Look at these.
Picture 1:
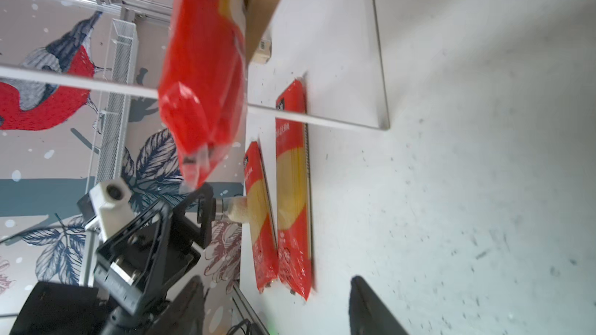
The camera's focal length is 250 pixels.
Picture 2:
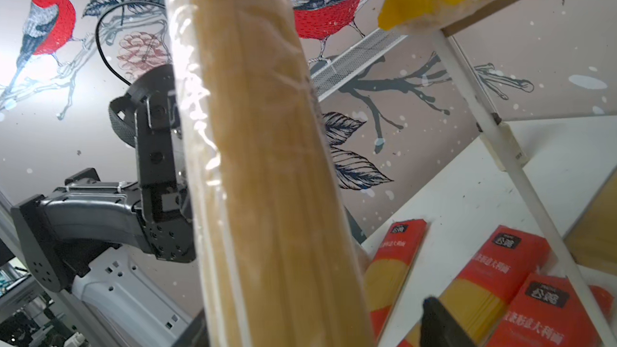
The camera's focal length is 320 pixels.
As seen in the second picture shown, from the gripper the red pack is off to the right.
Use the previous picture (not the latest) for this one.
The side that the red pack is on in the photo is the left.
